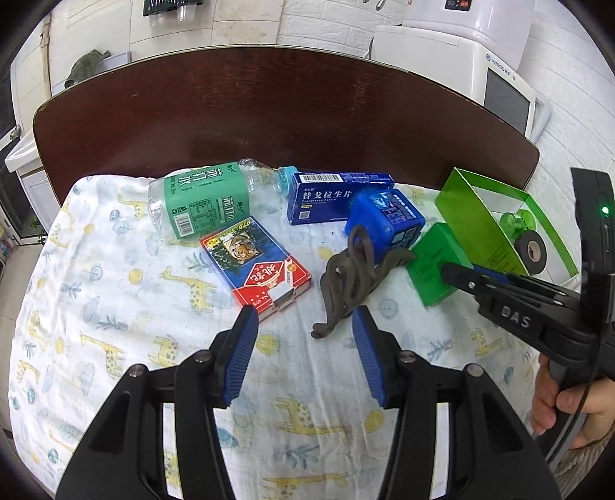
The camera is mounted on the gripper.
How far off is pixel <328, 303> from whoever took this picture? 0.170 metres
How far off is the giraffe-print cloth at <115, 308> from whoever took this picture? 0.154 metres
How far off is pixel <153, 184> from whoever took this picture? 0.180 metres
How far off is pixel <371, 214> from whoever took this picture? 0.202 metres
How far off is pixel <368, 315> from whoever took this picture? 0.106 metres
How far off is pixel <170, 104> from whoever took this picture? 0.176 metres
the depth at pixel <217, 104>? 0.191 metres
